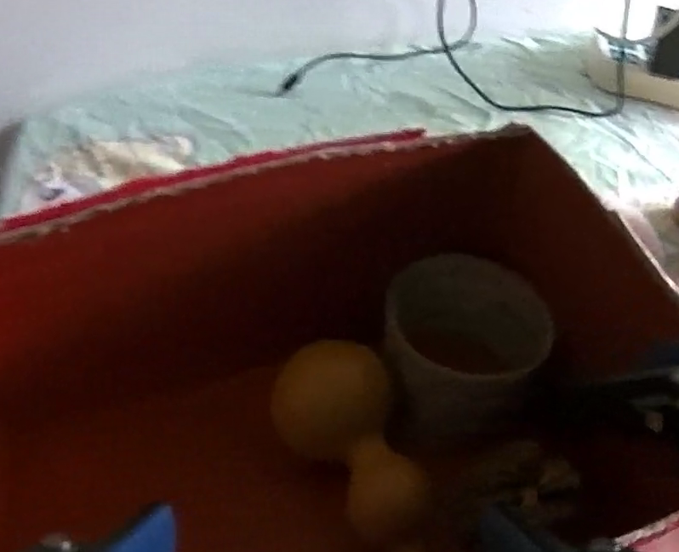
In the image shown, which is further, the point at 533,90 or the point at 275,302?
the point at 533,90

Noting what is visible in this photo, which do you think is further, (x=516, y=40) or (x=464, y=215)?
(x=516, y=40)

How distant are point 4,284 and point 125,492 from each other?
0.385ft

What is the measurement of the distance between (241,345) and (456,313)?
0.380ft

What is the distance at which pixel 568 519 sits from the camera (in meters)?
0.243

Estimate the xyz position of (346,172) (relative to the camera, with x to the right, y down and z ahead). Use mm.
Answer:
(3, -45, 274)

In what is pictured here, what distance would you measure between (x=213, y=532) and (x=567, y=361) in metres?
0.187

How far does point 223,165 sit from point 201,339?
9.7 cm

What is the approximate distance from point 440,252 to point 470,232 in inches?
0.74

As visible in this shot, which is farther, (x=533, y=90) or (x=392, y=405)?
(x=533, y=90)

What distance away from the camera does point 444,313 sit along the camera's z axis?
0.339 metres

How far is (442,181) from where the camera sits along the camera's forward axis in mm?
293

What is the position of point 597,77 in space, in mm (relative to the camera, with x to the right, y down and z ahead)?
(265, -213, 601)

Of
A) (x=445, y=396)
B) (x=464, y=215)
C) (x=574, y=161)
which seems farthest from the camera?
(x=574, y=161)

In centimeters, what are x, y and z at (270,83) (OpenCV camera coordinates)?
(-6.6, -18.6, 59.1)

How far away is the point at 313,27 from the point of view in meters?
0.620

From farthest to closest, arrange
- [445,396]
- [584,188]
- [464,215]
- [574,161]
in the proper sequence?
[574,161] → [464,215] → [445,396] → [584,188]

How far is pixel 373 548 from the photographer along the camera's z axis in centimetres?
26.6

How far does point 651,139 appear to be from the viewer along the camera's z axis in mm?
534

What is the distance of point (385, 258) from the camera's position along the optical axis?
12.46 inches

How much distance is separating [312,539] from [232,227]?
5.69 inches

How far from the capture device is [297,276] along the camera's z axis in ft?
1.006

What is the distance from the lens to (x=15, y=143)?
0.542 m
